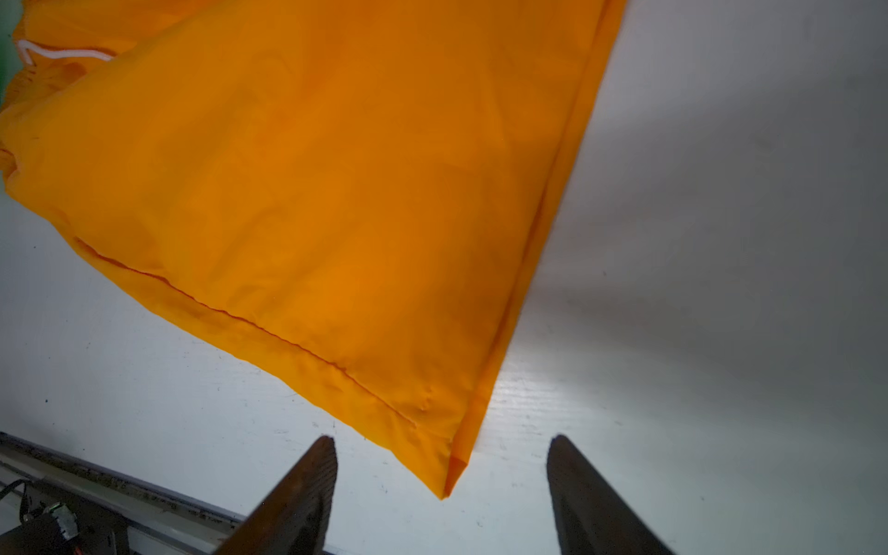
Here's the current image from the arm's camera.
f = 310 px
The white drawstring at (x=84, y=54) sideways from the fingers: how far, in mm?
Maybe 257 millimetres left.
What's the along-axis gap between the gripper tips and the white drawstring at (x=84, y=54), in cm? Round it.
About 21 centimetres.
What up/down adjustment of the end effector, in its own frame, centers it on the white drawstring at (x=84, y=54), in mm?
Move 118 millimetres up.
